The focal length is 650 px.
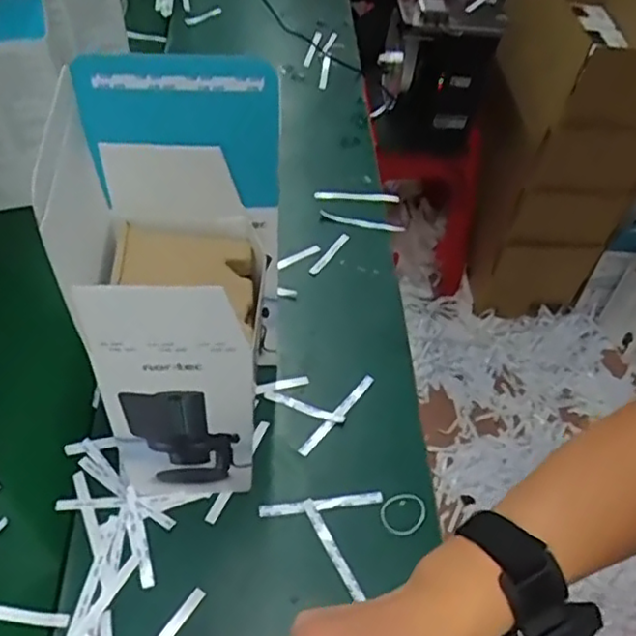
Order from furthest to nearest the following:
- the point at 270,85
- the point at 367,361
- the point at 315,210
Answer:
the point at 315,210, the point at 367,361, the point at 270,85

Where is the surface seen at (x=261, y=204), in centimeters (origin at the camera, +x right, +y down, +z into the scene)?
(-4.8, -9.7, 54.9)

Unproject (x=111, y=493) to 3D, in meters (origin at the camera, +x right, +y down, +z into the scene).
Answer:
(-0.200, 0.170, 0.625)

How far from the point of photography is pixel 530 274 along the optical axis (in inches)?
63.57

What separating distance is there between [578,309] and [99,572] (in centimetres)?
145.9

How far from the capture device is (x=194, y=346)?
452mm

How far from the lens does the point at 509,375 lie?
5.279 ft

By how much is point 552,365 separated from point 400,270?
50.5 centimetres

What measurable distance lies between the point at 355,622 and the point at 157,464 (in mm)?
290

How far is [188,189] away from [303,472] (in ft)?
0.993

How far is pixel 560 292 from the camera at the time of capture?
64.76 inches

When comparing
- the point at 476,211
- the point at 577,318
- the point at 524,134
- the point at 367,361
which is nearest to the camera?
the point at 367,361

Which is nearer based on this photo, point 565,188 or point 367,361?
point 367,361

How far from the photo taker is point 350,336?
0.771m

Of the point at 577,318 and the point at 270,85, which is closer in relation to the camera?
the point at 270,85

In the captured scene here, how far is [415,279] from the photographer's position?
1.745 m

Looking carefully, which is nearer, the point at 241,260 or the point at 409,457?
the point at 241,260

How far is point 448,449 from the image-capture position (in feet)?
4.814

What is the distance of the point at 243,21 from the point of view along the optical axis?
3.760 feet

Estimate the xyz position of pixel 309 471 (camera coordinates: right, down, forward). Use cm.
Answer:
(-0.8, 15.5, 65.3)

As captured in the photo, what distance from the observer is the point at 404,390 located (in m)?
0.720

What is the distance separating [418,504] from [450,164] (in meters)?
1.073

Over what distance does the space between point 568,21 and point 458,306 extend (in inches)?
29.23
